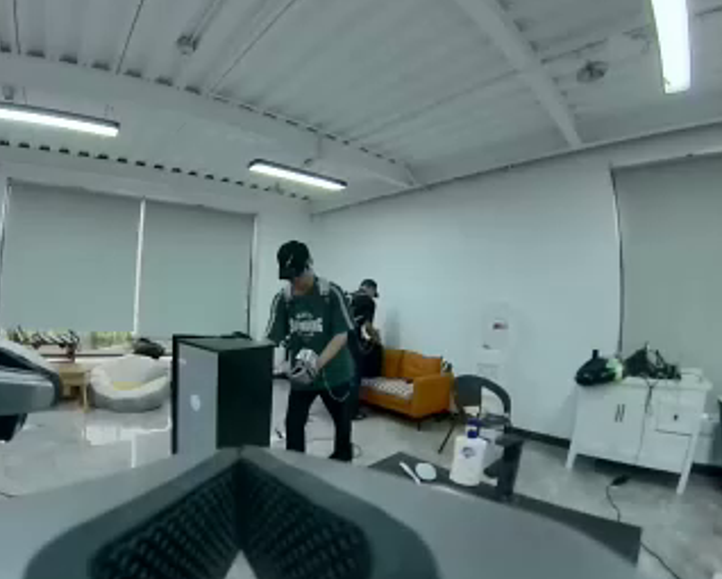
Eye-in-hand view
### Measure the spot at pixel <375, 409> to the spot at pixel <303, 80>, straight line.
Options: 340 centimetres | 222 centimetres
340 centimetres

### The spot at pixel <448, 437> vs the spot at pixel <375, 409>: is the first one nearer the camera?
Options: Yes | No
Yes

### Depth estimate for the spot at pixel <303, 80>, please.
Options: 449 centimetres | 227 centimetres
227 centimetres

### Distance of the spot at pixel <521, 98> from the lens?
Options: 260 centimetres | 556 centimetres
260 centimetres

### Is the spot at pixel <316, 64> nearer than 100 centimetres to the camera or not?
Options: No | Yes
No

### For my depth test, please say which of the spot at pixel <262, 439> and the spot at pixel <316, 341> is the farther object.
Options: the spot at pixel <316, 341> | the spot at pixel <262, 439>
the spot at pixel <316, 341>

